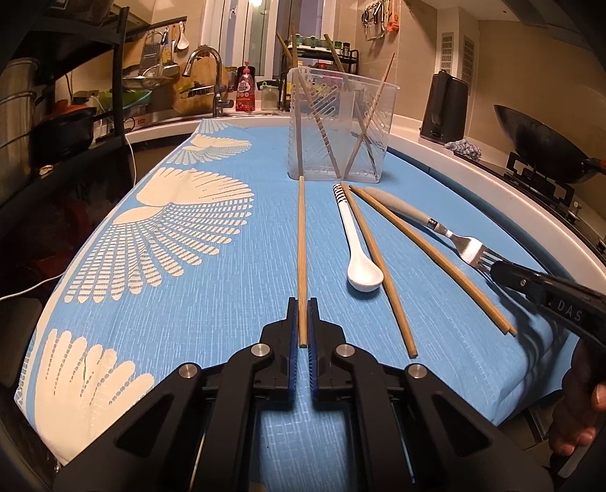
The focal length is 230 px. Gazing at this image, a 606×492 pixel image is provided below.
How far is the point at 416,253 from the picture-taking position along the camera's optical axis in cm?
18.3

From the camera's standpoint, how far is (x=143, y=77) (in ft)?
2.140

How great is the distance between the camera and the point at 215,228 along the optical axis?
0.198m

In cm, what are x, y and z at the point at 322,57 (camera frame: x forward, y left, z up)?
(93.5, -10.2, 100.1)

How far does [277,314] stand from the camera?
0.127 metres

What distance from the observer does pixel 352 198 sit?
0.252 metres

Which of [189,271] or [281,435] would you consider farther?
[189,271]

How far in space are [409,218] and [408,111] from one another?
89.8cm

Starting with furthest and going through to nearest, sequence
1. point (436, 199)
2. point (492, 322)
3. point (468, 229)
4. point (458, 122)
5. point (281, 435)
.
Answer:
point (458, 122) > point (436, 199) > point (468, 229) > point (492, 322) > point (281, 435)

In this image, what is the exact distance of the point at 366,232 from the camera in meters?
0.195

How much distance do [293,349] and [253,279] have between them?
0.245ft

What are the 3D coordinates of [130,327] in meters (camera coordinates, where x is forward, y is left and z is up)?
(0.102, 0.101, -0.047)

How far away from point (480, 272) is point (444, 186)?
0.259 metres

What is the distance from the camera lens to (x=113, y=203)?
63.7 centimetres

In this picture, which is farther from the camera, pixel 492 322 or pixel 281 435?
pixel 492 322

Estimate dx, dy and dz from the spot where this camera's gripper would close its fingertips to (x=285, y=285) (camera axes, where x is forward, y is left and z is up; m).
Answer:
(0.017, 0.011, 0.010)

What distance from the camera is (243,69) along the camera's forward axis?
0.924 metres

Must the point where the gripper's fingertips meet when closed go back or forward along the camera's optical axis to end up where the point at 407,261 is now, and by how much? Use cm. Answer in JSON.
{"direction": "forward", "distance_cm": 4.2}

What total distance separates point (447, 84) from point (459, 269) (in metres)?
0.654

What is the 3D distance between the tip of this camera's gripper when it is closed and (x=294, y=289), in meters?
0.017

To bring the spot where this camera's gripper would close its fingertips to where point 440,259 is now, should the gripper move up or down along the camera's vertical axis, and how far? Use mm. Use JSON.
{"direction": "up", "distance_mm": 24}

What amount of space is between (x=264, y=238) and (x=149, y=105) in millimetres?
1266

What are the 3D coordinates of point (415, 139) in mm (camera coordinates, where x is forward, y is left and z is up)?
(546, -310, 295)

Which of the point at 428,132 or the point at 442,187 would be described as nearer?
the point at 442,187

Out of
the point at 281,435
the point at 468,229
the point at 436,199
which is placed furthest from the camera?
the point at 436,199

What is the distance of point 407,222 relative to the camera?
22.9 centimetres

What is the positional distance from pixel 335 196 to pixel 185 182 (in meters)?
0.198
